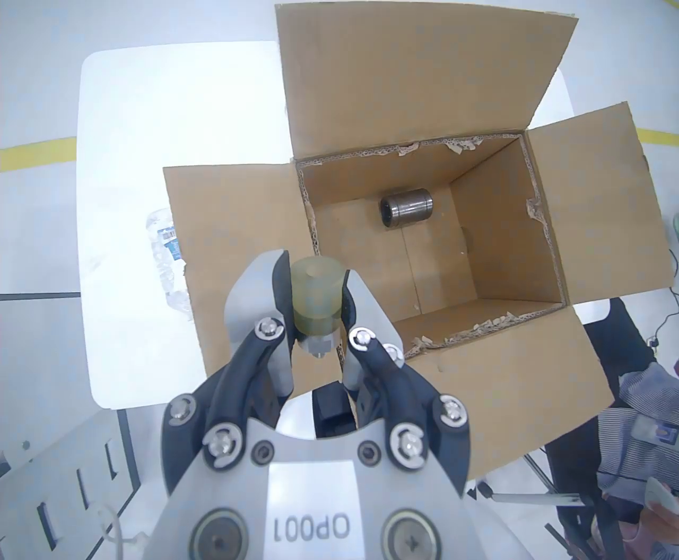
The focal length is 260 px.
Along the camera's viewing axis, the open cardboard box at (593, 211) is 282 mm out.
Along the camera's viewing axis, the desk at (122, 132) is 389 mm out.
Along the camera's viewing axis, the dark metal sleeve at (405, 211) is 392 mm out.
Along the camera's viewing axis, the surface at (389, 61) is 212 mm out.
